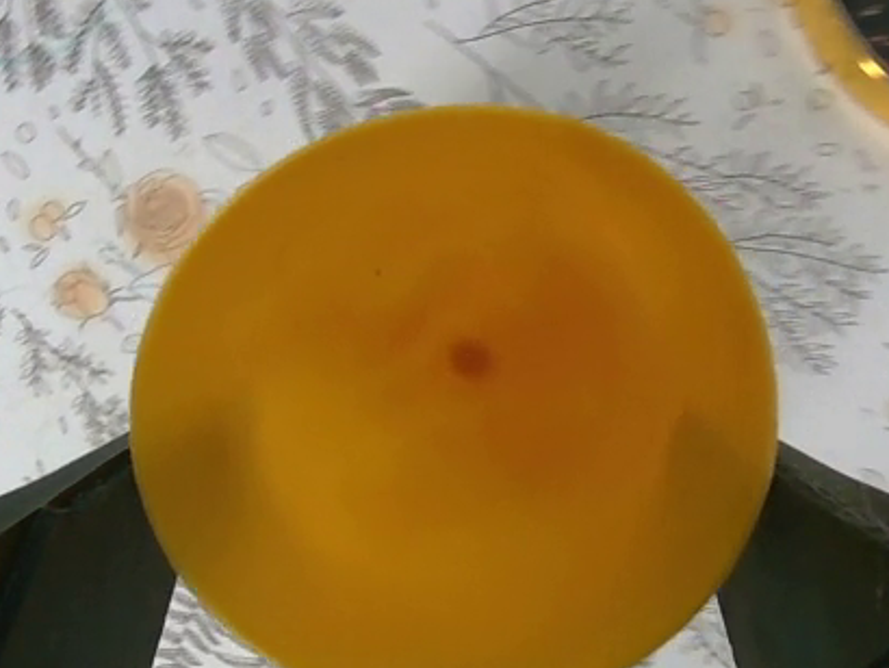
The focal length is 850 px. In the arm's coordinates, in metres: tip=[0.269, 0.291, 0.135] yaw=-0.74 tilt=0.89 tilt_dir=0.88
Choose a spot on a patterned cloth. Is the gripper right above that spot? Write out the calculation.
Patterned cloth: at (53, 11)
Spot straight below the gripper: (444, 425)
Offset right in the image ≈ -0.140 m
Offset up in the image ≈ 0.123 m
Image right, in the arm's axes = (cos(yaw), sin(yaw)) = (cos(-0.74), sin(-0.74)) = (0.738, -0.674)
Image up, in the arm's axes = (-sin(yaw), cos(yaw)) = (0.674, 0.738)
Move = offset right · image right + offset up · image up = -0.140 · (0.738, -0.674) + 0.123 · (0.674, 0.738) = (-0.020, 0.185) m
Target = tip + move = (0.269, 0.291) + (-0.020, 0.185) = (0.249, 0.476) m
Length of the move = √((-0.020)² + 0.185²) = 0.186 m
Lined up (within 0.02 m)? 0.186 ≥ 0.02, so no
